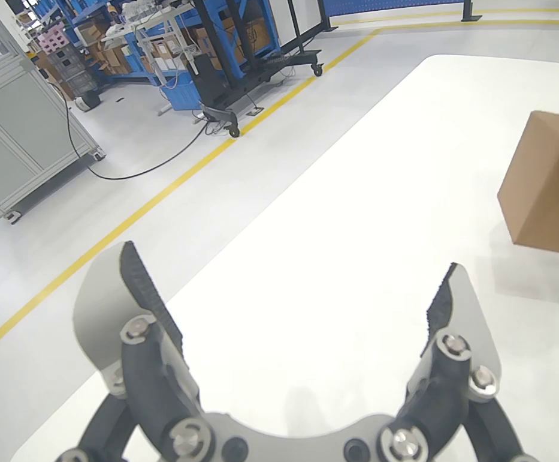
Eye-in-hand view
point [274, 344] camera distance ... 28cm
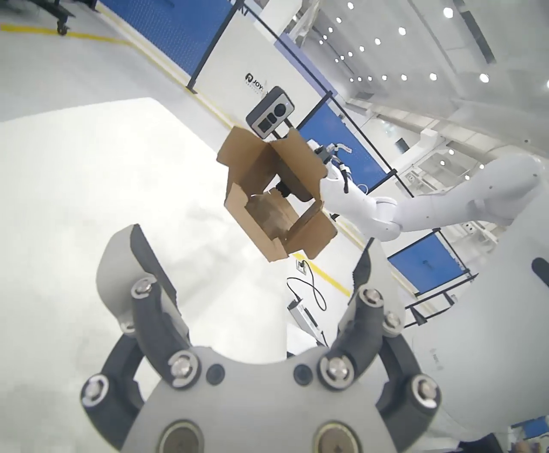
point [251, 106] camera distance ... 272cm
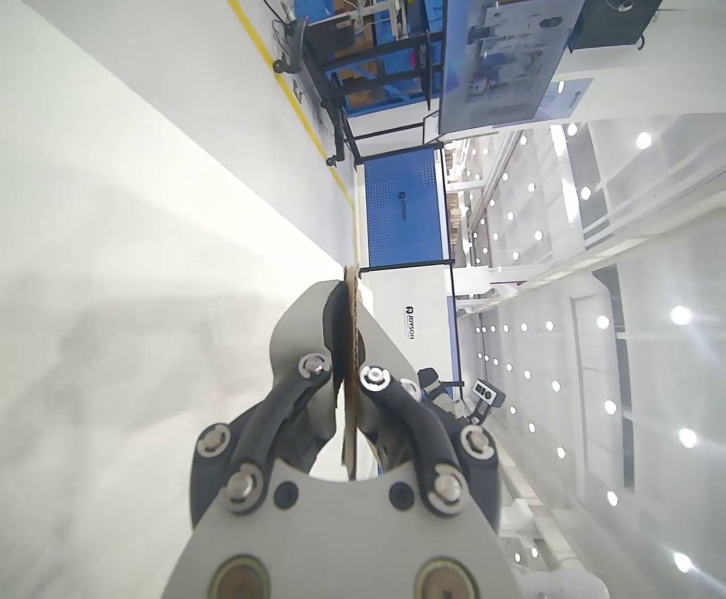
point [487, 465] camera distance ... 6cm
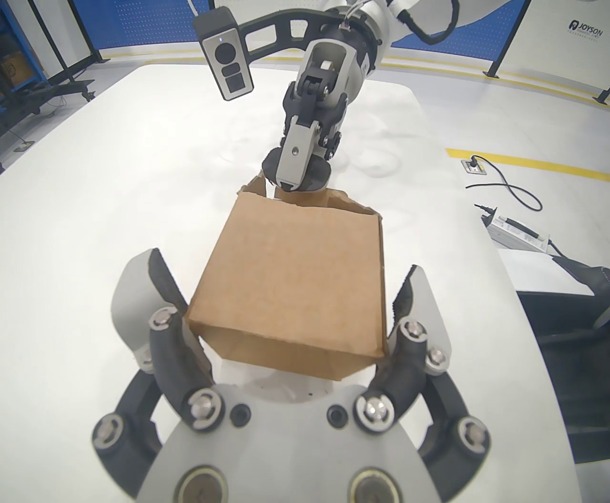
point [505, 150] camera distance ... 142cm
